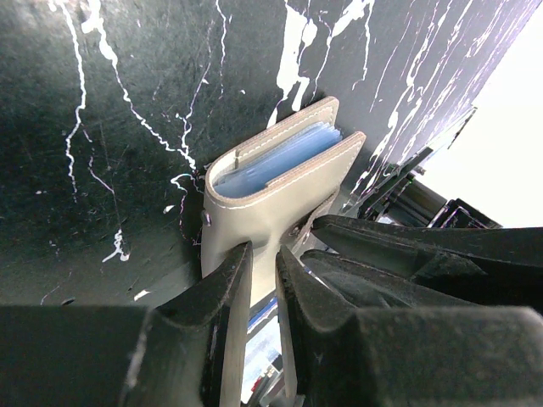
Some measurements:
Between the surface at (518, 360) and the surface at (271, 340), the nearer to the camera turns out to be the surface at (518, 360).
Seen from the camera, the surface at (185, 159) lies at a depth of 10.1 cm.
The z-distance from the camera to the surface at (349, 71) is 14.6 cm.
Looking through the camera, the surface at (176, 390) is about 4.9 cm away.
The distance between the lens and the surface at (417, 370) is 3.0 cm.
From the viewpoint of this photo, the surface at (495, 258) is 13.6 cm away.
